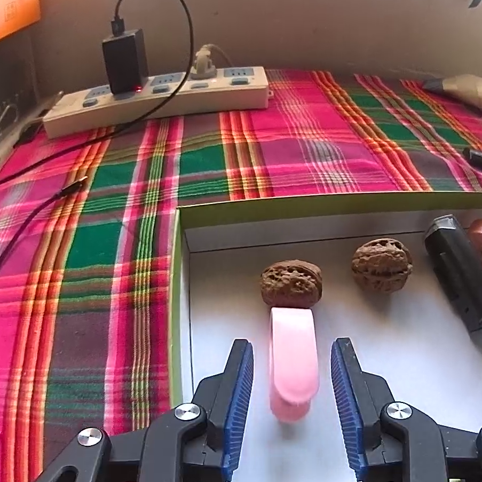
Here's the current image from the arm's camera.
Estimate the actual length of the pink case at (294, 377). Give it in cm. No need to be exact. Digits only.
5

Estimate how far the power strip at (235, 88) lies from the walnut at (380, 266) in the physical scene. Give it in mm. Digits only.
243

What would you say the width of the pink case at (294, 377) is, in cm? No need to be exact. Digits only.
2

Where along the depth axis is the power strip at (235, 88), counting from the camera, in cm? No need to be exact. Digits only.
29

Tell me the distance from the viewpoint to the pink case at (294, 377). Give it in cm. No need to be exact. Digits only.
12

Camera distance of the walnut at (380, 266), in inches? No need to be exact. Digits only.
6

